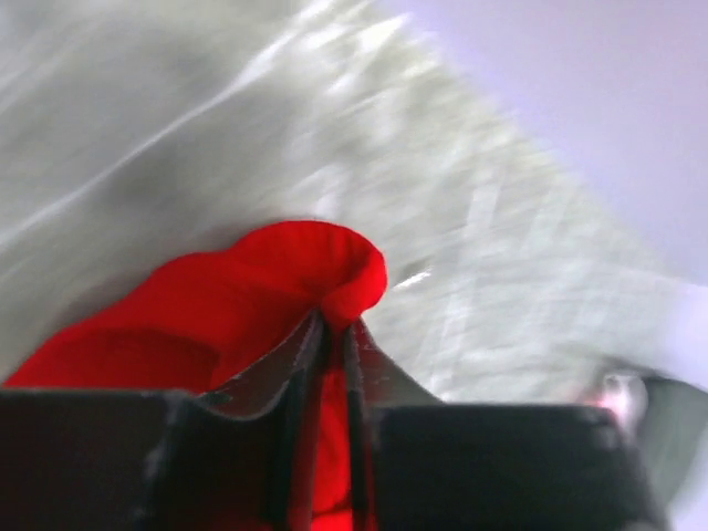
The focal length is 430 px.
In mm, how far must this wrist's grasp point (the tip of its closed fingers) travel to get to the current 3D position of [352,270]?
19

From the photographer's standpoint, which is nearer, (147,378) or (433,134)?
(147,378)

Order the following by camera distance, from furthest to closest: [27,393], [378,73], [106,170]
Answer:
[378,73] > [106,170] > [27,393]

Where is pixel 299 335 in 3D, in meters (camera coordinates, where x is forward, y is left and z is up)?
(0.117, 0.014, -0.018)

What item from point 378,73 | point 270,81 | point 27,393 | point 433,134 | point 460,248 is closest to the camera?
point 27,393

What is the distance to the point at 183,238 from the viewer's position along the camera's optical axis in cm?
12.6

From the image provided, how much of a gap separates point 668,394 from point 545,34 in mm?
537

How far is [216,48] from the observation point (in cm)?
11.9

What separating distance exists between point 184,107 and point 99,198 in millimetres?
33

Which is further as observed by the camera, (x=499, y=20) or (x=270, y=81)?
(x=499, y=20)

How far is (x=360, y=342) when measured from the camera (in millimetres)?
112

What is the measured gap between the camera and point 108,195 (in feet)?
0.361

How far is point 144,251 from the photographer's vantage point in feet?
0.392

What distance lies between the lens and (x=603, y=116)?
0.223m

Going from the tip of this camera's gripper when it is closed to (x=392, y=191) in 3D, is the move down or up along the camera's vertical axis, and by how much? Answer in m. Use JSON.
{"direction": "up", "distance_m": 0.049}

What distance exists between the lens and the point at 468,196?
217 mm

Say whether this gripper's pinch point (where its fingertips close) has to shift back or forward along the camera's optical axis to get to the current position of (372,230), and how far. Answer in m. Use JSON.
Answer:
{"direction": "forward", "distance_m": 0.028}

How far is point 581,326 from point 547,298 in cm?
9.5

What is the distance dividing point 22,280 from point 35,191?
0.070 ft

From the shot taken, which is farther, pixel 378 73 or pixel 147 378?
pixel 378 73

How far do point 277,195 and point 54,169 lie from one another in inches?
2.44

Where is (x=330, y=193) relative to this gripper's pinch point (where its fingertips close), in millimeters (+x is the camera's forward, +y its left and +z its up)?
(9, 2, 45)

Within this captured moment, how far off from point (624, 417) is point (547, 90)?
0.686 ft

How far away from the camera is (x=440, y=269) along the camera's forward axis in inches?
8.50

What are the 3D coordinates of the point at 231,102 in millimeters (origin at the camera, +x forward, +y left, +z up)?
(126, 35, 48)

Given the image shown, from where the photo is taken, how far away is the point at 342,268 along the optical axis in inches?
6.05

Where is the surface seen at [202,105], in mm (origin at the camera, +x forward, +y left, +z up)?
(120, 42, 45)
